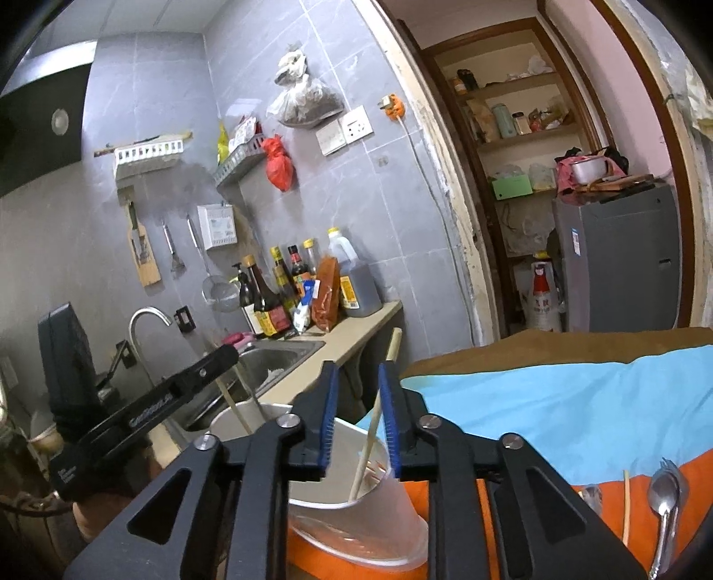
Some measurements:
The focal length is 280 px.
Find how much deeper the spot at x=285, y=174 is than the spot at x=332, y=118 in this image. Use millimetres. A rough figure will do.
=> 107 mm
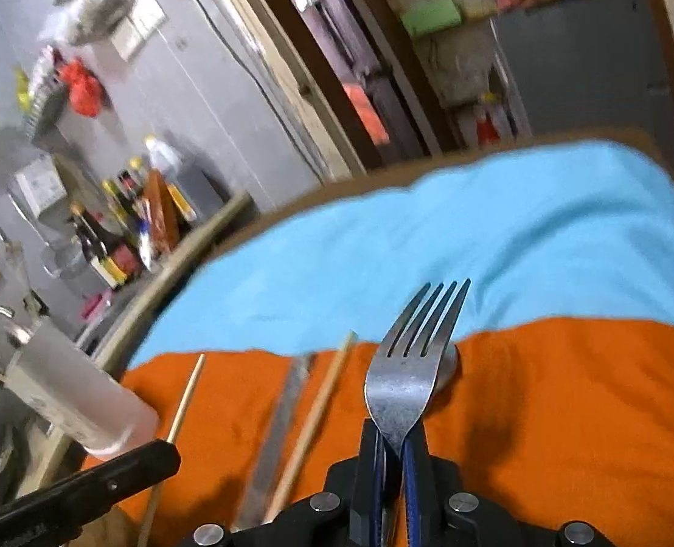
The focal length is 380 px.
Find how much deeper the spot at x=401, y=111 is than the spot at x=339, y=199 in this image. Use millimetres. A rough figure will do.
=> 903 mm
